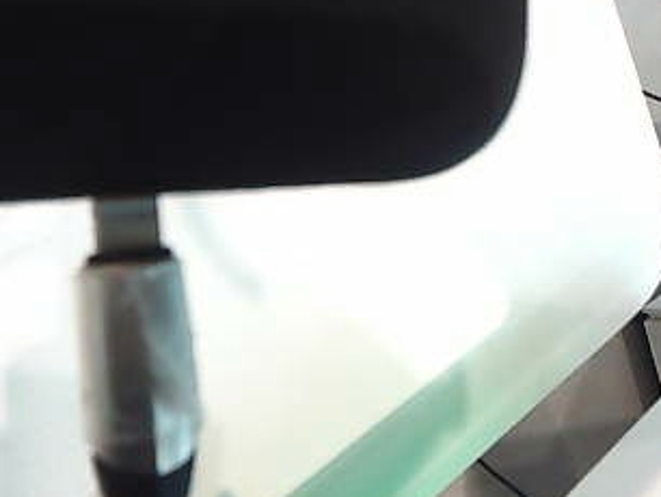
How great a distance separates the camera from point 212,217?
0.29 meters

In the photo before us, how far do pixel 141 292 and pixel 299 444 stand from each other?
0.23m

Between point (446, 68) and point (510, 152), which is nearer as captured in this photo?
point (446, 68)

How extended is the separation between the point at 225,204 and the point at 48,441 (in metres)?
0.08

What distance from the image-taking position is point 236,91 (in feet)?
0.26

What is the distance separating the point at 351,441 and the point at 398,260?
2.42 inches

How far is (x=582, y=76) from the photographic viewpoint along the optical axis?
0.40m

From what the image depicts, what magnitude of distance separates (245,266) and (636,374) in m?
1.35

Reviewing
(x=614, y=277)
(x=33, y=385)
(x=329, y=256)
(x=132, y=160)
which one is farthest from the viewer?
(x=614, y=277)

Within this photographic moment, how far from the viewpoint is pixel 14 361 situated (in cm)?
24.8

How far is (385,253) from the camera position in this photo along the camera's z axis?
0.33 metres

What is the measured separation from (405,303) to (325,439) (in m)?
0.05

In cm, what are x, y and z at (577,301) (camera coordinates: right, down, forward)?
(9.7, 2.0, 39.9)

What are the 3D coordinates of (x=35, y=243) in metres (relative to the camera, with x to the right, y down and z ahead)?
(-0.077, -0.001, 0.251)

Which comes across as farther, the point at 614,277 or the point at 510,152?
the point at 614,277

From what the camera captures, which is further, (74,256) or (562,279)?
(562,279)

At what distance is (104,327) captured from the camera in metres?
0.09

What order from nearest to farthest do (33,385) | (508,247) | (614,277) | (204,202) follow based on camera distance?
(33,385)
(204,202)
(508,247)
(614,277)

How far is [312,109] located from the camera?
8.3cm

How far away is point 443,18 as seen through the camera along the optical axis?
0.09m

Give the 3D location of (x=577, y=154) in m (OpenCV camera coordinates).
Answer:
(0.099, -0.038, 0.401)

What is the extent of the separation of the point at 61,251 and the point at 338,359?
0.334 ft

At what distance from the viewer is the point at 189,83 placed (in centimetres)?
7.8
